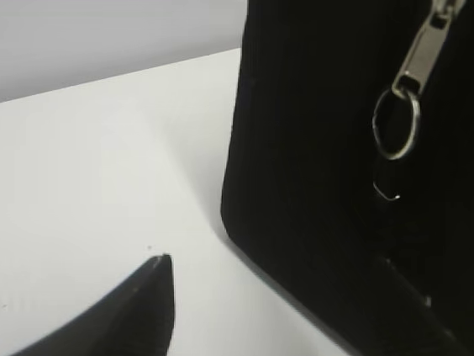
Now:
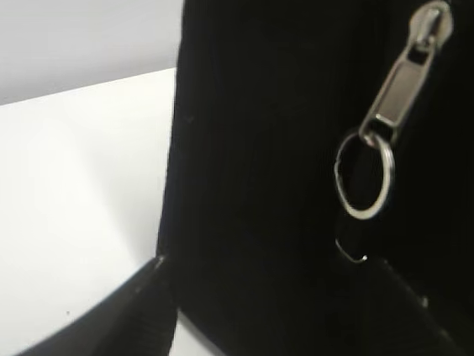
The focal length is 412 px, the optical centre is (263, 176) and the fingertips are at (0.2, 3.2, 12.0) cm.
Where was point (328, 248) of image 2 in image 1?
[366, 191]
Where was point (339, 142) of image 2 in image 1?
[376, 98]
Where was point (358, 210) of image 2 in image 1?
[391, 153]
